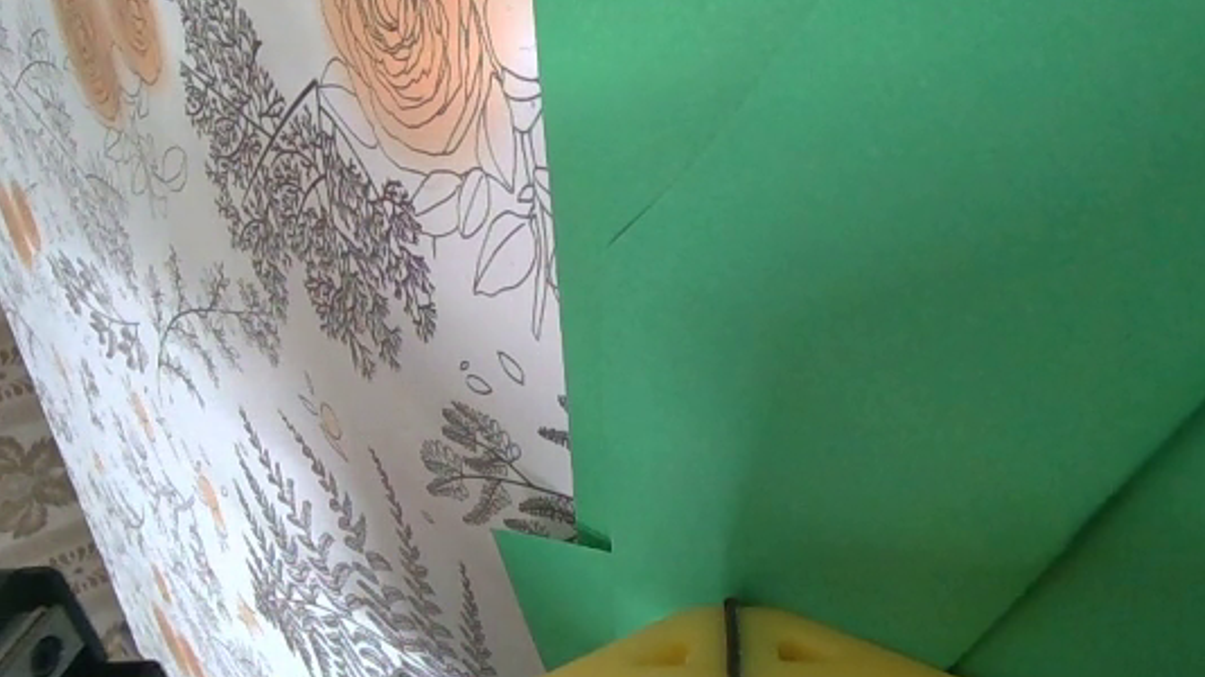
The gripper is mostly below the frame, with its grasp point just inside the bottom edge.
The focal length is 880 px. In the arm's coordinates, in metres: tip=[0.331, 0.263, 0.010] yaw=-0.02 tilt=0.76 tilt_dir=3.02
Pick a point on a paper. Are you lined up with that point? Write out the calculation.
Paper: pixel (946, 113)
Going straight down, the gripper lands at: (741, 644)
Offset right in the picture ≈ 0.021 m
Offset up in the picture ≈ 0.058 m
Picture right, in the arm's axes = (cos(yaw), sin(yaw)) = (cos(-0.02), sin(-0.02)) = (1.000, -0.020)
Picture up, in the arm's axes = (-sin(yaw), cos(yaw)) = (0.020, 1.000)
Move = offset right × picture right + offset up × picture up = 0.021 × (1.000, -0.020) + 0.058 × (0.020, 1.000) = (0.022, 0.058) m
New position = tip + move = (0.331, 0.263) + (0.022, 0.058) = (0.353, 0.321) m
Distance to move = √(0.022² + 0.058²) = 0.062 m
Lined up (within 0.02 m)? 0.062 ≥ 0.02, so no
